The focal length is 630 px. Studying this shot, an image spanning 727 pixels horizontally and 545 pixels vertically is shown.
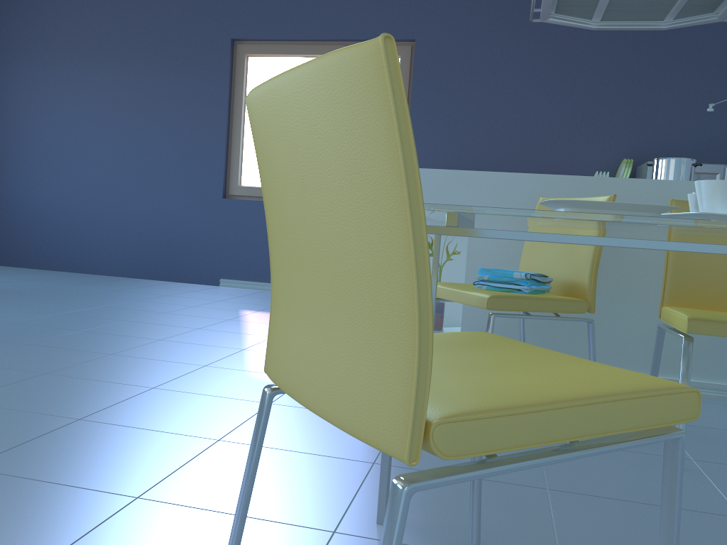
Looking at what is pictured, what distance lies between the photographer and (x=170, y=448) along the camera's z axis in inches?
57.7

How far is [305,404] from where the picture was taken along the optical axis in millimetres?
698

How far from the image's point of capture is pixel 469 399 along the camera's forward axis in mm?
629

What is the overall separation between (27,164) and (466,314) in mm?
4563

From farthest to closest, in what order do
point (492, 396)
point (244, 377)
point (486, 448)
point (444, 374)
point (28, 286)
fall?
1. point (28, 286)
2. point (244, 377)
3. point (444, 374)
4. point (492, 396)
5. point (486, 448)

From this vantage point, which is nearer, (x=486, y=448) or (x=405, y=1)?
(x=486, y=448)

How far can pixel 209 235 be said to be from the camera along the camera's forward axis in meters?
5.12

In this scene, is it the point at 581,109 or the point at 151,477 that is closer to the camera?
the point at 151,477

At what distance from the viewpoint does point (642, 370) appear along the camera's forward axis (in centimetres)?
238

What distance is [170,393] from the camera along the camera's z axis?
192 cm

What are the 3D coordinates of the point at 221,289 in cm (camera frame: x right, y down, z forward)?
(-111, 13, 493)

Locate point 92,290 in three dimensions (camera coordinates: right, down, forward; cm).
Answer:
(-184, 12, 428)

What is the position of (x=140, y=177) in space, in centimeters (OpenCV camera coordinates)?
(-185, -79, 522)

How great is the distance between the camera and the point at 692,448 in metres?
1.73

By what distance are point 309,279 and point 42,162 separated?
552cm

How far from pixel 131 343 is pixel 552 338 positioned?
1708 millimetres

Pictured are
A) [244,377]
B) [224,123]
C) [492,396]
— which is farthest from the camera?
[224,123]

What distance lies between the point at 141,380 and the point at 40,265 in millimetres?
4020

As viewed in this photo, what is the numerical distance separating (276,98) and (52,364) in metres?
1.87

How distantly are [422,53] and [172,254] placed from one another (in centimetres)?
255

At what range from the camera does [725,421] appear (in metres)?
2.04

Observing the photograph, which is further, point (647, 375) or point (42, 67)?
point (42, 67)

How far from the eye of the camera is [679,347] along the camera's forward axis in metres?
2.35
